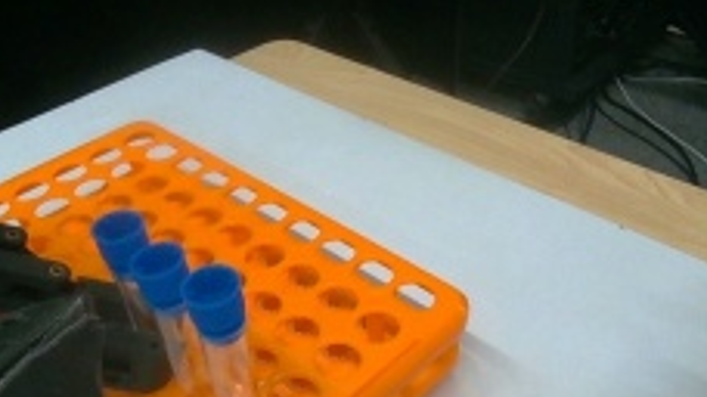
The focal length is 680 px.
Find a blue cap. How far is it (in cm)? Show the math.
Location: (212, 289)
Edges: (213, 265), (213, 339)
Span in the image = 339 - 265 = 74 px
Real span ≈ 2.0 cm
Distance = focal length * real span / span in the image = 680 * 2.0 / 74 = 18.4 cm
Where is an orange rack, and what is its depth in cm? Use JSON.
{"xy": [358, 321], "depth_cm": 26.9}
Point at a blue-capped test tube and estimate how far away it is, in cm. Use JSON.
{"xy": [159, 271], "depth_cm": 19.4}
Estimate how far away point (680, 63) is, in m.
1.909
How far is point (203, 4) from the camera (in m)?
1.407
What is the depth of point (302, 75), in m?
0.592
